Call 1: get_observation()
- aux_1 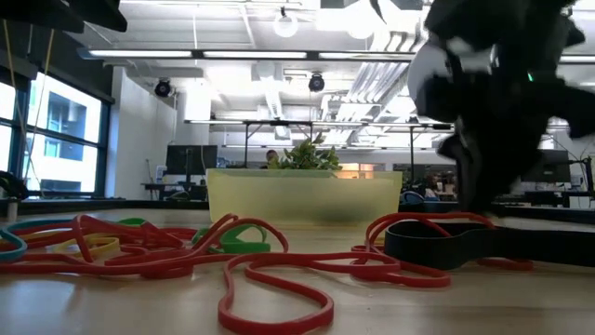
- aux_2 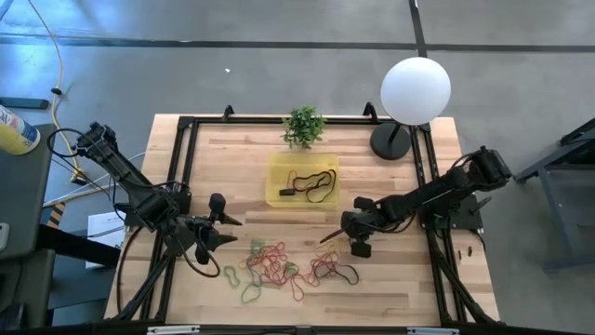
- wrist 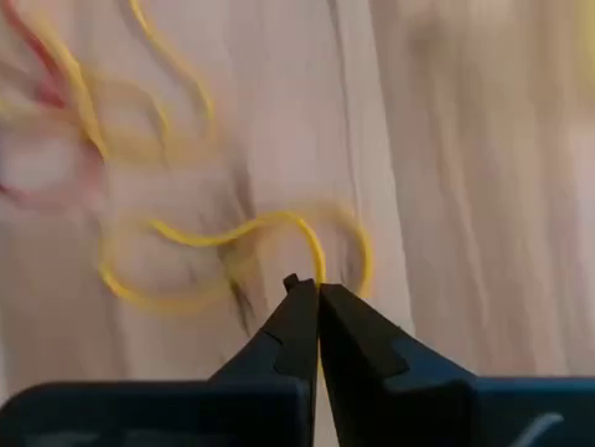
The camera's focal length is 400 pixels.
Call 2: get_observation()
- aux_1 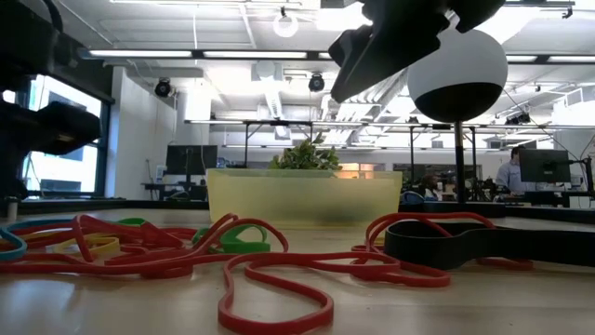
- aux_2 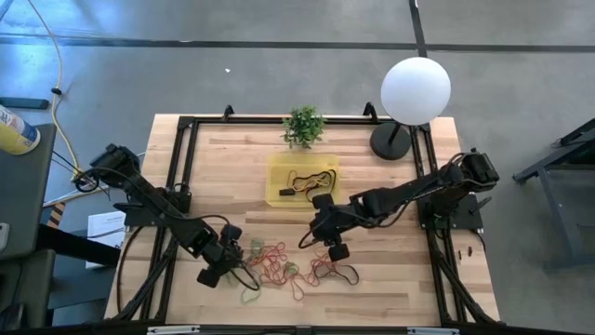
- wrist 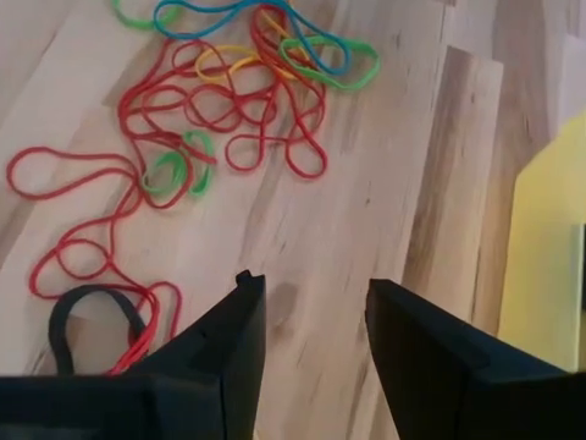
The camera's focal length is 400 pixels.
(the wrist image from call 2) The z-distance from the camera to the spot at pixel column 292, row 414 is 205 mm.
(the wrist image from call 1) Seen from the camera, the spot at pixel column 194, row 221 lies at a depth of 126 mm.
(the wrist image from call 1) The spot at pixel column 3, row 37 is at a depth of 129 mm.
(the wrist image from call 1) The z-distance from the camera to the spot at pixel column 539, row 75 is 127 mm.
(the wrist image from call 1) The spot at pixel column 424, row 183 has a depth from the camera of 126 mm.
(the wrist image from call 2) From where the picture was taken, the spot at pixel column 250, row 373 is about 81 mm away.
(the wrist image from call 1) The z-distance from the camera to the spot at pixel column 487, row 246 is 120 mm.
